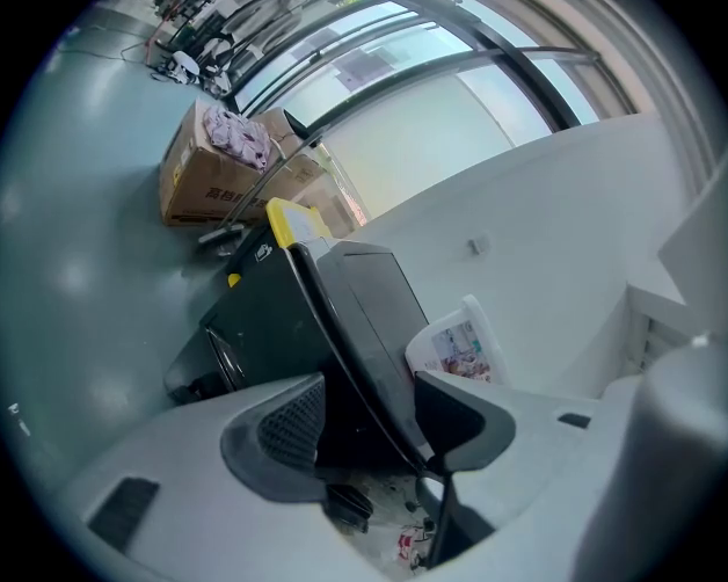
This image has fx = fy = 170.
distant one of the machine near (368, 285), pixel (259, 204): pixel (259, 204)
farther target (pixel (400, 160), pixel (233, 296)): pixel (400, 160)
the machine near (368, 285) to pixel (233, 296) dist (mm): 110
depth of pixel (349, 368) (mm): 95
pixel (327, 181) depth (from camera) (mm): 1216
